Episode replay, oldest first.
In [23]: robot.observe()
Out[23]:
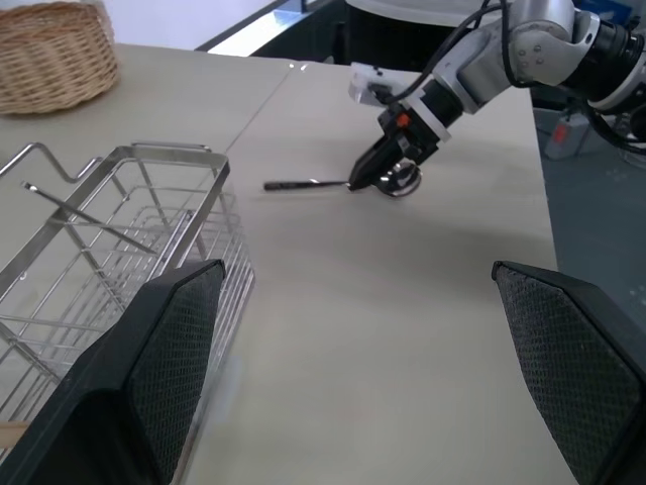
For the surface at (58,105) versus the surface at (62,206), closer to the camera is the surface at (62,206).
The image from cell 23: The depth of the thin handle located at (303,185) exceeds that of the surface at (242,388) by 0.153 metres.
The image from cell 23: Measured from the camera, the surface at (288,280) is 0.356 metres away.
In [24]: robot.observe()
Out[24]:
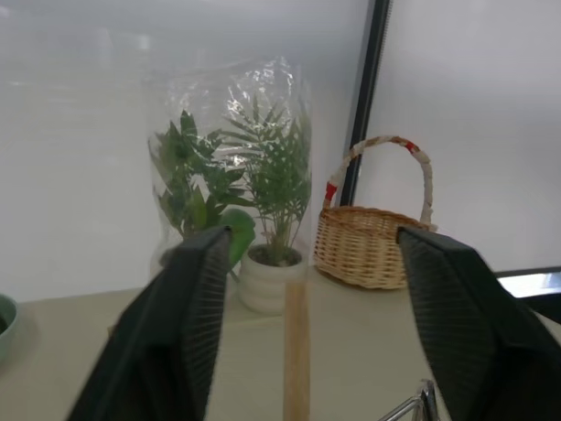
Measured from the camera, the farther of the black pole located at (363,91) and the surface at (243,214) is the black pole located at (363,91).
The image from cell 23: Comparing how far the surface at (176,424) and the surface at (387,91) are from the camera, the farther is the surface at (387,91).
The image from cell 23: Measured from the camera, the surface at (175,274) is 0.086 metres away.
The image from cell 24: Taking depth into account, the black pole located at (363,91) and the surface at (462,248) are 0.799 metres apart.
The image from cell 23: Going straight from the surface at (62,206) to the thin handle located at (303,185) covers 0.253 metres.
